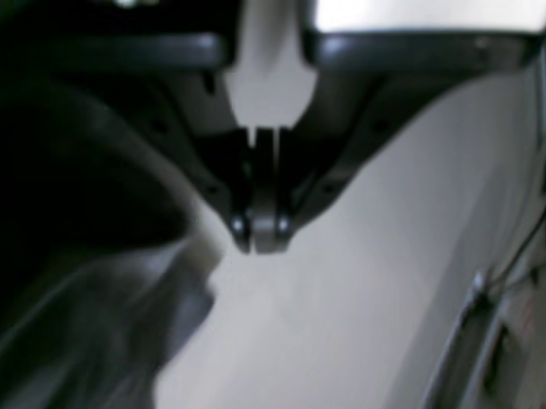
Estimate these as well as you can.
3D dist point [375, 375] to point [385, 164] (millimetres) ... 206
deeper object, point [281, 330] vs point [375, 375] ... point [375, 375]
point [256, 74] distance from viewpoint (millimetres) ... 186
point [389, 178] camera range (millimetres) ... 294
est. distance point [389, 178] to point [379, 374] (millimetres) ... 195
point [366, 305] z distance from camera (millimetres) ... 284
point [379, 374] z-depth (millimetres) ... 303
point [385, 164] depth from viewpoint (millimetres) ... 288
